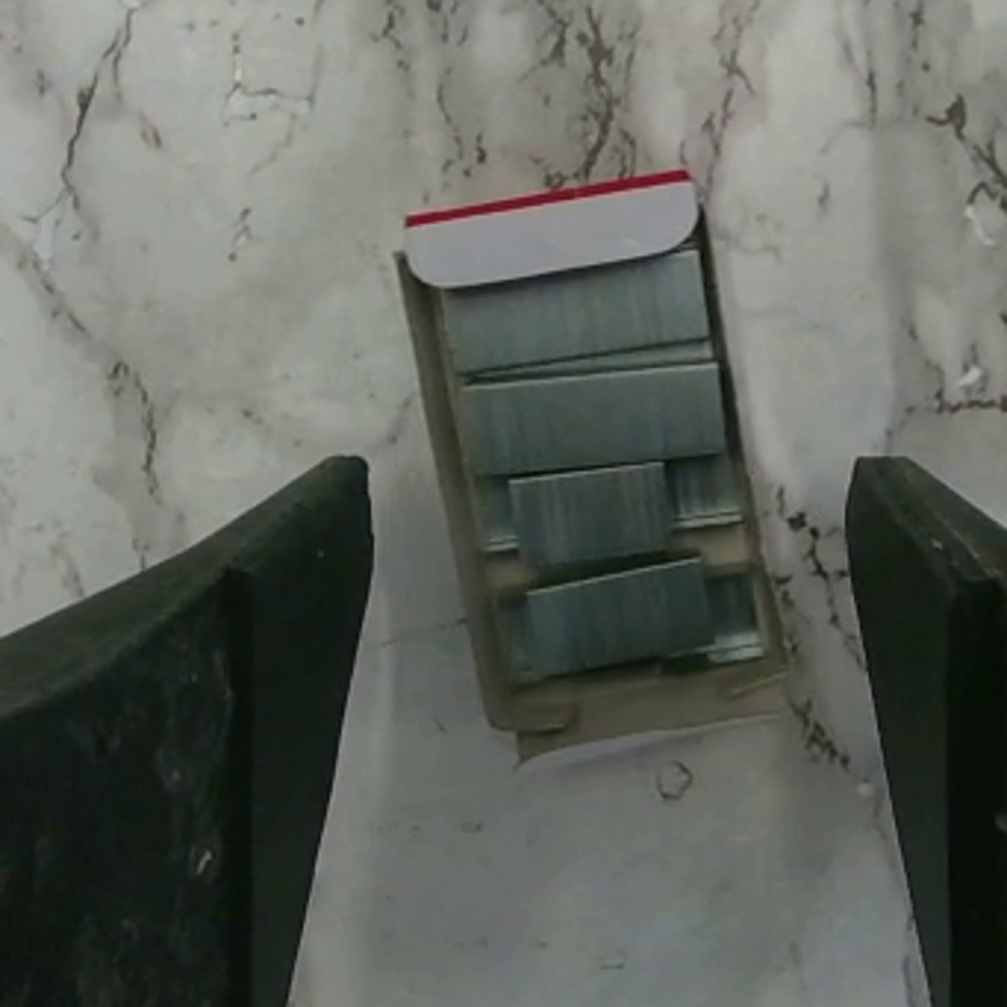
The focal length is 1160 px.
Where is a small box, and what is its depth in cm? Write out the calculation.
Pixel: (560, 307)
Edge pixels: (541, 196), (643, 731)
Span in pixels = √((643 - 541)² + (731 - 196)²) = 545 px
Physical span ≈ 7.4 cm
Depth = focal length · physical span / span in pixels = 1160 · 7.4 / 545 = 15.8 cm
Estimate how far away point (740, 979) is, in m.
0.169
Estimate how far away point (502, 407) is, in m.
0.153
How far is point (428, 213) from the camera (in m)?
0.150
